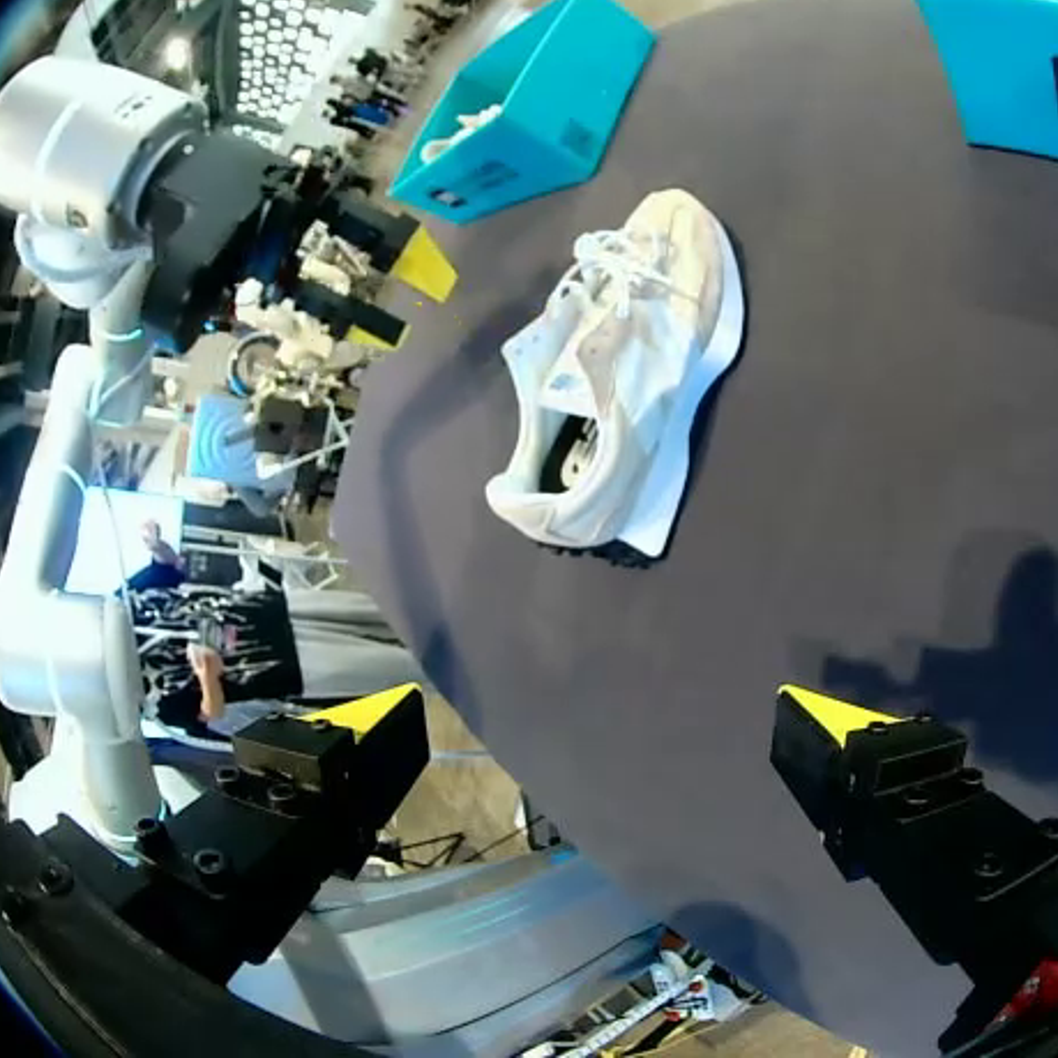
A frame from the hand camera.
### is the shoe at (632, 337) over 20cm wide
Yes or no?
No.

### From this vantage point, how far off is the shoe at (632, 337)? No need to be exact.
Approximately 27cm.

